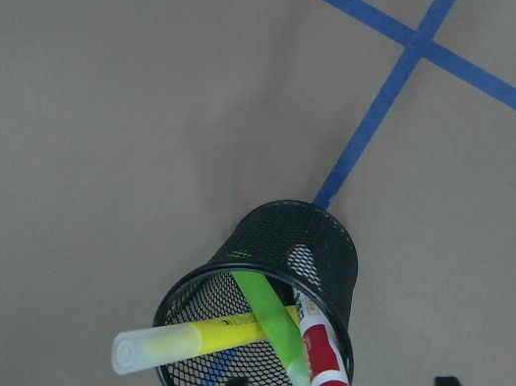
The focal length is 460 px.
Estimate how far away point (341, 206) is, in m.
0.275
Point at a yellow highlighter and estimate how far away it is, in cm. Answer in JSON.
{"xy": [151, 347], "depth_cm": 18.2}
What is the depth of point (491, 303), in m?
0.273
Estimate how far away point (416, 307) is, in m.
0.281
